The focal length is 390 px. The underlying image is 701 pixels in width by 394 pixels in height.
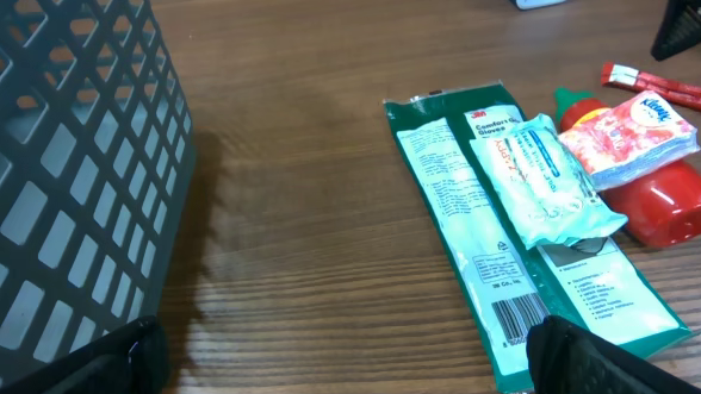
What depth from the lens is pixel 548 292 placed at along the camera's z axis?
0.911ft

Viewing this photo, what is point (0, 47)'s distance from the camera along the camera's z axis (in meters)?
0.155

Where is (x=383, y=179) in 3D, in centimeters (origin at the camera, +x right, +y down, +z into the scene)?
(3.1, -1.7, 37.1)

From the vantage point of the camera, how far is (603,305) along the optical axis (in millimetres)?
269

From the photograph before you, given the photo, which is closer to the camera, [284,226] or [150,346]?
[150,346]

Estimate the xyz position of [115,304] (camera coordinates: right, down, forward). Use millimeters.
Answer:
(-141, 64, 231)

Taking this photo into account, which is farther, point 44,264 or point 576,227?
point 576,227

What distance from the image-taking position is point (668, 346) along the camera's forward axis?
252 millimetres

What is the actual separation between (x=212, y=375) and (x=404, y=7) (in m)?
0.521

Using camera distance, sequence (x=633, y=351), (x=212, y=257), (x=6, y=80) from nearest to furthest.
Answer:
(x=6, y=80)
(x=633, y=351)
(x=212, y=257)

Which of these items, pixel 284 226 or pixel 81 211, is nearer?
pixel 81 211

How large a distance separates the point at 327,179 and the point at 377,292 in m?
0.125

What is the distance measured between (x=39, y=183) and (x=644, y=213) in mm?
374

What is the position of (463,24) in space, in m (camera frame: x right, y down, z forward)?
(0.152, -0.234, 0.519)

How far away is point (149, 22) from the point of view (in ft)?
1.031

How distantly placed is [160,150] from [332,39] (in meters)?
0.309

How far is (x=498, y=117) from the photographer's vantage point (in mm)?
385

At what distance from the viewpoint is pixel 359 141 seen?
40.3 centimetres

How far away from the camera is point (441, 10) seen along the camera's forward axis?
0.544 metres

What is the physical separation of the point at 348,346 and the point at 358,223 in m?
0.107

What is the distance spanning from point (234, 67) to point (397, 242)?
0.330m

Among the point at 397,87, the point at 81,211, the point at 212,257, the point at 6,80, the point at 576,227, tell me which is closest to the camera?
the point at 6,80

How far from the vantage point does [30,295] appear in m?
0.167
